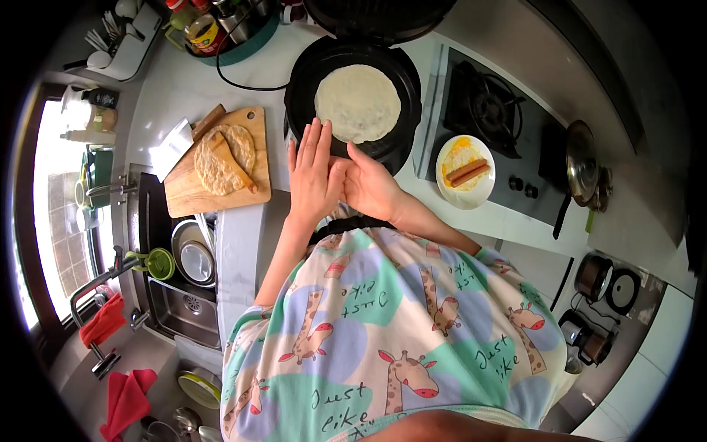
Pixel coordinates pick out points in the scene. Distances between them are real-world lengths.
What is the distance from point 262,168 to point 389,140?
31.7 centimetres

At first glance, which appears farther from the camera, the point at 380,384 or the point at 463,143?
the point at 463,143

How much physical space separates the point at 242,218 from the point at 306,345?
1.510 ft

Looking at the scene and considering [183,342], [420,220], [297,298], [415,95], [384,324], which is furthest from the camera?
[183,342]

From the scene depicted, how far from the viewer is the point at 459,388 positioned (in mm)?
134

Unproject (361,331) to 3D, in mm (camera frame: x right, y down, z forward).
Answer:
(2, 106, 198)

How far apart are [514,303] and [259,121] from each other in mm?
611

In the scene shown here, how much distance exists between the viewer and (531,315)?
174mm

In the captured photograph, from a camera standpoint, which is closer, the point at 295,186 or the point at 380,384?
the point at 380,384

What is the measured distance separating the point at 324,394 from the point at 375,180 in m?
0.271

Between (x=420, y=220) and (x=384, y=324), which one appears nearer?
(x=384, y=324)

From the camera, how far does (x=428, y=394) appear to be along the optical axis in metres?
0.135

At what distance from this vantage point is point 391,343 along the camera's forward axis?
0.600 feet

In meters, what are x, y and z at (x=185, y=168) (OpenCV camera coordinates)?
(-0.481, -0.144, 0.479)

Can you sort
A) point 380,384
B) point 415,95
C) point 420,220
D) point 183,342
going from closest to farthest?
point 380,384 → point 420,220 → point 415,95 → point 183,342

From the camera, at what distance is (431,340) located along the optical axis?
0.174 metres

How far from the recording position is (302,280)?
264mm

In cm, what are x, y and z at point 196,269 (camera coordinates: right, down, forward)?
(-59.3, 17.9, 65.6)

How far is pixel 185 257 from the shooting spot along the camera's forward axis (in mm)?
640

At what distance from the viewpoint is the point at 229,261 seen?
0.567 meters

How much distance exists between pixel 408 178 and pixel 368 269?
1.260 ft

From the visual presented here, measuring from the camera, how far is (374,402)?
138mm

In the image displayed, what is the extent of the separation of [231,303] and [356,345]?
0.589 m
